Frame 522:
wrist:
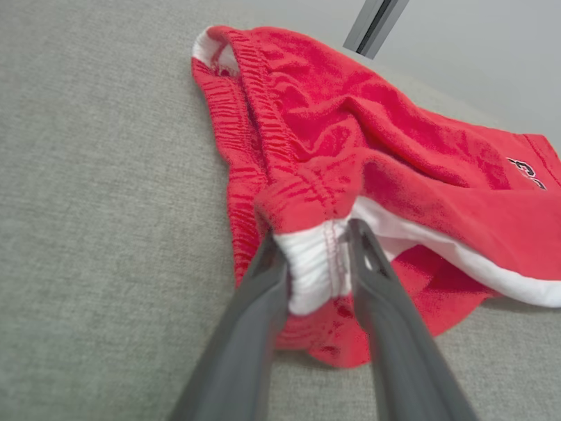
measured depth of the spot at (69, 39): 0.185 meters
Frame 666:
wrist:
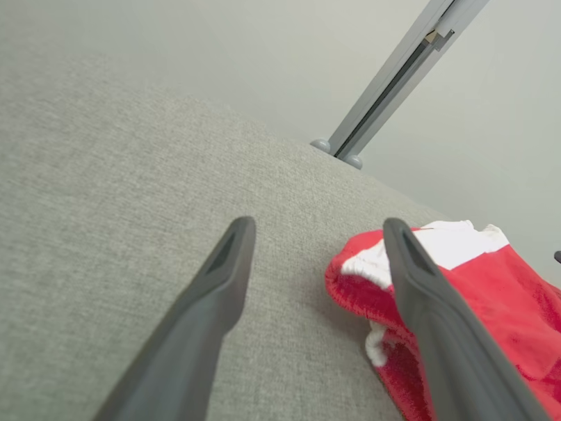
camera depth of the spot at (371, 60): 0.512 meters
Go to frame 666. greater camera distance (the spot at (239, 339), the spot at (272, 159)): The spot at (272, 159)
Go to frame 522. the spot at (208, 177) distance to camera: 0.159 meters
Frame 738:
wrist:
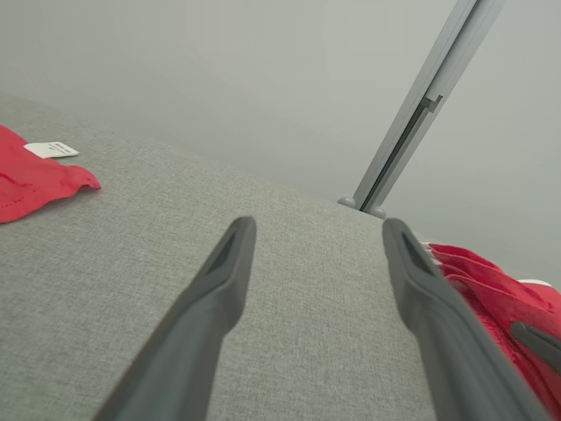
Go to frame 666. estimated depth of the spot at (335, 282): 0.150 meters
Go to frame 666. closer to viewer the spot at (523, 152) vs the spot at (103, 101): The spot at (103, 101)
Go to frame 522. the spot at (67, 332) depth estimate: 0.110 meters
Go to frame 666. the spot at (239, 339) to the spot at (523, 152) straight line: 0.693 meters
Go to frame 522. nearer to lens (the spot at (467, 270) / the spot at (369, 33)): The spot at (467, 270)
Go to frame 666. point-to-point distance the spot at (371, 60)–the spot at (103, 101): 0.428 meters
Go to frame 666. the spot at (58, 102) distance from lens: 0.185 meters
